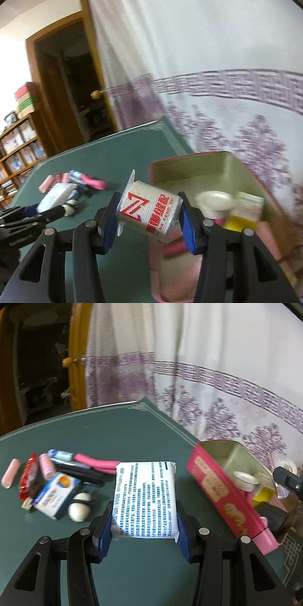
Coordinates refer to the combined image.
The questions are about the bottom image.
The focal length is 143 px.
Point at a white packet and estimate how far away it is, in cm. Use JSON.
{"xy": [145, 499], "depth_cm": 10.7}
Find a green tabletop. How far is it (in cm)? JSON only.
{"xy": [101, 433], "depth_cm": 38.3}
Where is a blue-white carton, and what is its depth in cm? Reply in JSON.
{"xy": [56, 494], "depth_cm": 20.7}
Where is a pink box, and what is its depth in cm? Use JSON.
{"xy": [224, 496], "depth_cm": 20.5}
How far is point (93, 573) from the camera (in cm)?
14.0
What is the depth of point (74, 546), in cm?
6.1
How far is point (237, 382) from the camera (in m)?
0.24
